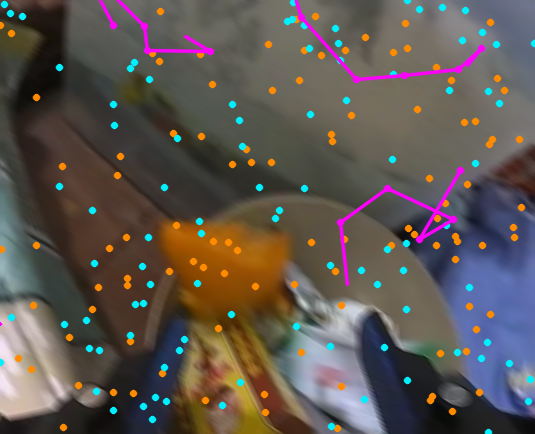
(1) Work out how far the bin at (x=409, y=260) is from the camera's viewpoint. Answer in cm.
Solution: In camera coordinates, the bin at (x=409, y=260) has a depth of 26.0 cm.
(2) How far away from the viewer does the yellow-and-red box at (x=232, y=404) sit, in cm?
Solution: The distance from the camera to the yellow-and-red box at (x=232, y=404) is 15.2 cm.
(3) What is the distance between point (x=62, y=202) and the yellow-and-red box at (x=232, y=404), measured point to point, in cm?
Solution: distance from point (x=62, y=202) to the yellow-and-red box at (x=232, y=404) is roughly 34.2 cm
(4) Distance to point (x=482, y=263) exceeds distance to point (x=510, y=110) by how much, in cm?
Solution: The distance from the camera to point (x=482, y=263) exceeds that to point (x=510, y=110) by 33.2 cm.
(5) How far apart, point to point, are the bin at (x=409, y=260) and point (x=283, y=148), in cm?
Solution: distance from the bin at (x=409, y=260) to point (x=283, y=148) is roughly 12.2 cm
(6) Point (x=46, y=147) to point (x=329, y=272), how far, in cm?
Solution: The segment joining point (x=46, y=147) and point (x=329, y=272) has a length of 37.1 cm.
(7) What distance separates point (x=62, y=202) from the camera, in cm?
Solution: Point (x=62, y=202) has a depth from the camera of 39.5 cm.
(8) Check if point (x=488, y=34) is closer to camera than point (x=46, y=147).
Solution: Yes.
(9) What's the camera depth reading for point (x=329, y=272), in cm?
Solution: In this image, the depth of point (x=329, y=272) is roughly 28.2 cm.
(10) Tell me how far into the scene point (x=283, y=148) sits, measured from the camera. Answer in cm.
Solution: Relative to the camera, point (x=283, y=148) sits at a depth of 27.5 cm.
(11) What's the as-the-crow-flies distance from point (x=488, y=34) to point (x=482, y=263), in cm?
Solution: A string stretched from point (x=488, y=34) to point (x=482, y=263) would measure 45.0 cm.
